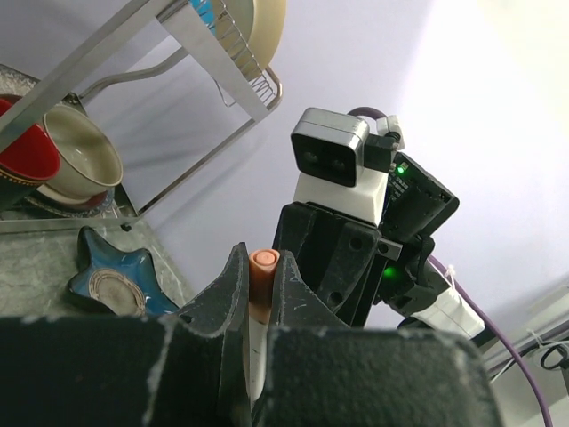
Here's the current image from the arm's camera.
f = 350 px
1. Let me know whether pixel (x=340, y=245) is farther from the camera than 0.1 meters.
Yes
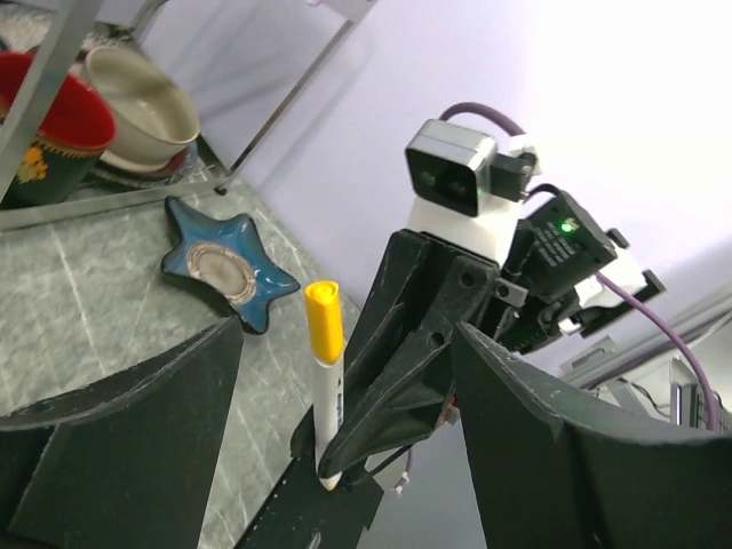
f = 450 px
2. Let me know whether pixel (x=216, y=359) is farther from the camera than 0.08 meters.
Yes
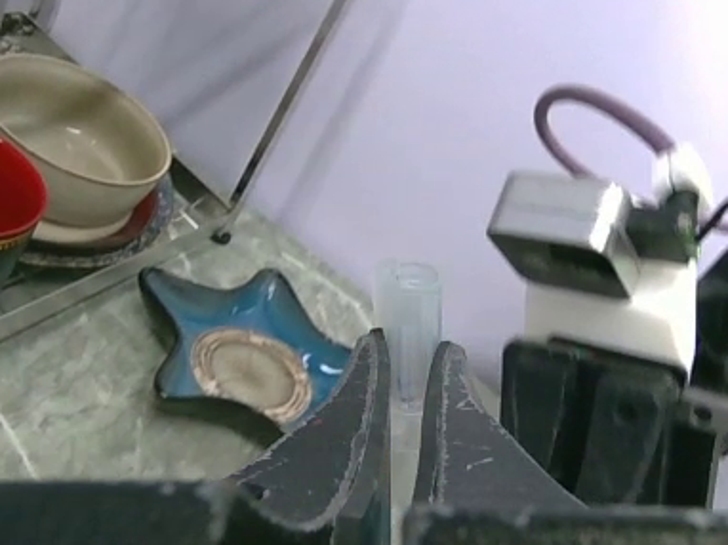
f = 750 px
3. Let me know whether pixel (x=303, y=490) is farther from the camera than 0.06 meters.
Yes
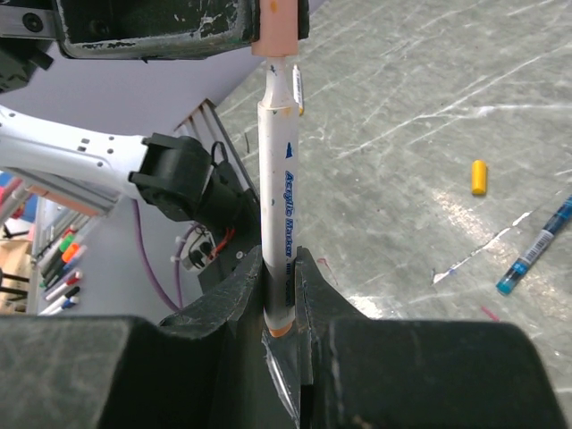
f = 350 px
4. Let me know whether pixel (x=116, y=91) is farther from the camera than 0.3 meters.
Yes
